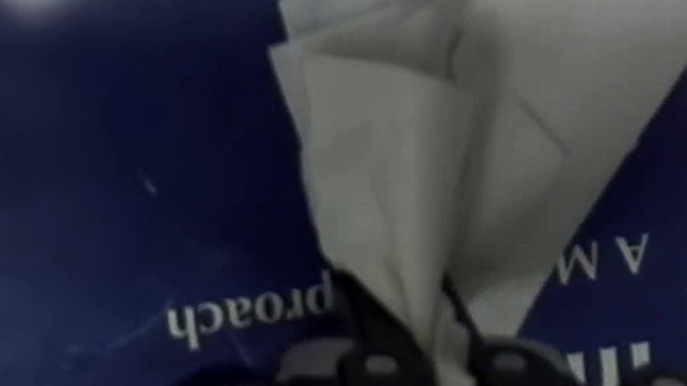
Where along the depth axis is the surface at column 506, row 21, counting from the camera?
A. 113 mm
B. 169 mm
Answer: B.
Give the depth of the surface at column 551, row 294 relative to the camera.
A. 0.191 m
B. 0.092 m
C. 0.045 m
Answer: A.
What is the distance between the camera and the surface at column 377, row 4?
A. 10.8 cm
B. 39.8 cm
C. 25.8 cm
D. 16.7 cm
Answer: D.
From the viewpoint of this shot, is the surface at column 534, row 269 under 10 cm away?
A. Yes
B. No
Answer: B.
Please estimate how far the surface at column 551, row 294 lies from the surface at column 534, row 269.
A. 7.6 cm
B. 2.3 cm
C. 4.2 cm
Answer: B.
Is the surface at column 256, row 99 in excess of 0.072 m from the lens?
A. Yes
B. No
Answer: A.
